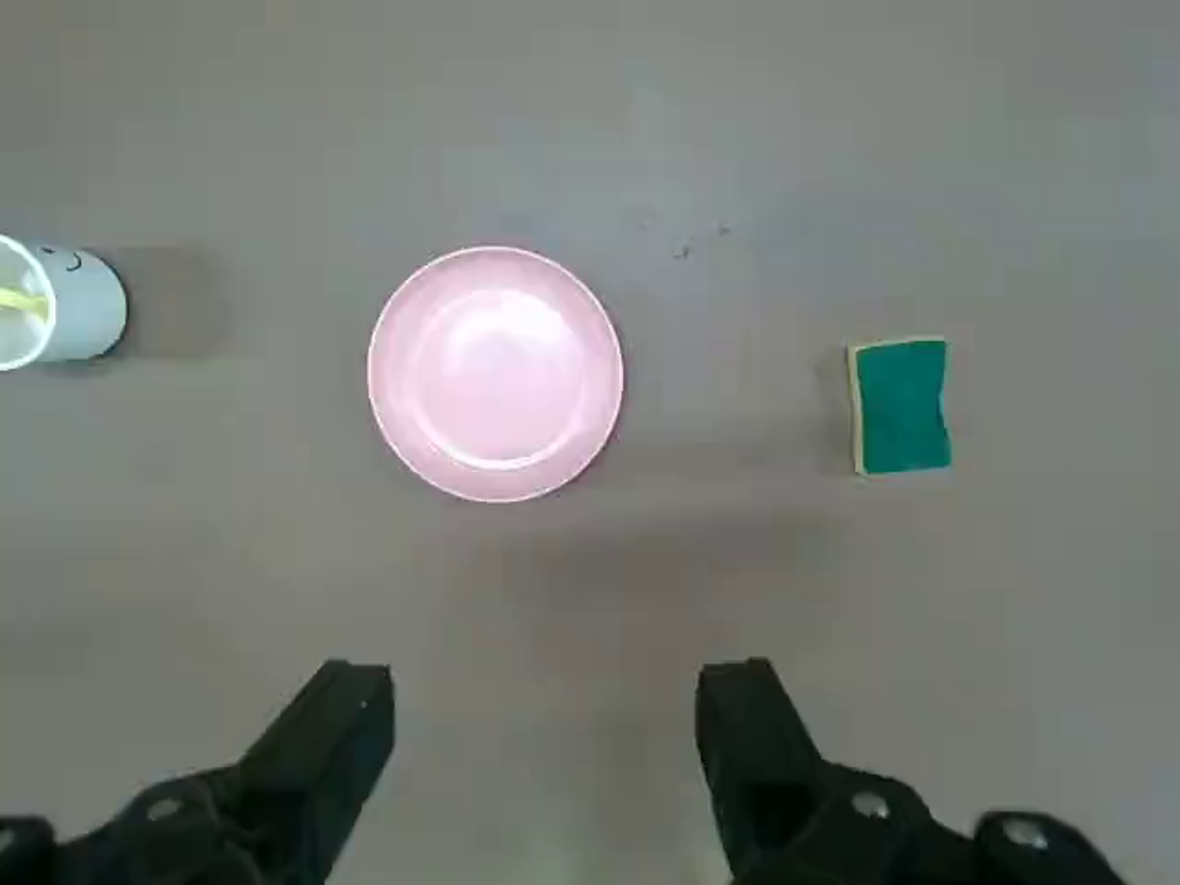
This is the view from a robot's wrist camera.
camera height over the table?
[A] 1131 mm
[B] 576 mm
B
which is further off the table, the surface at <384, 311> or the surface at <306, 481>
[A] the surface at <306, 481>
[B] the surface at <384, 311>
B
